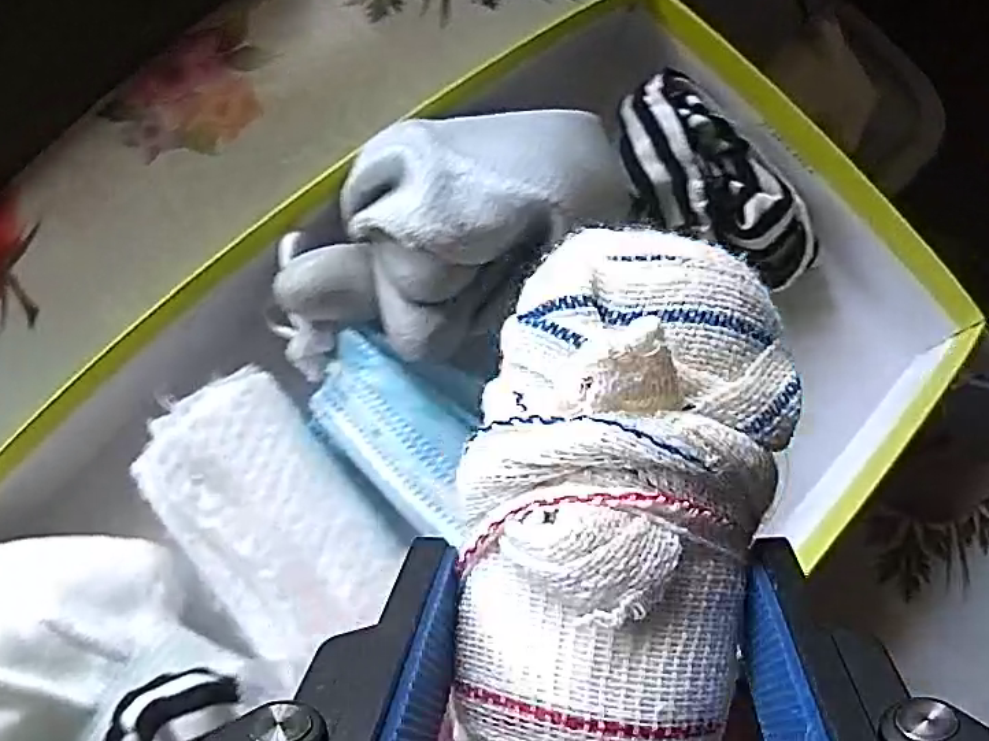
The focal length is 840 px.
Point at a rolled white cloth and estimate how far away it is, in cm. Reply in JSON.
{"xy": [619, 499], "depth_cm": 10.3}
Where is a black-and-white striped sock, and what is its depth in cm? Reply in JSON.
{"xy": [715, 176], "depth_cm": 23.2}
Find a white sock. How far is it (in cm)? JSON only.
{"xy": [51, 643], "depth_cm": 14.4}
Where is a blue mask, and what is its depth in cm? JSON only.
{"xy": [386, 422], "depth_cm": 18.5}
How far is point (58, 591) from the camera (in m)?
0.152
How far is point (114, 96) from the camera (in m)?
0.232
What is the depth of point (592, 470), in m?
0.105
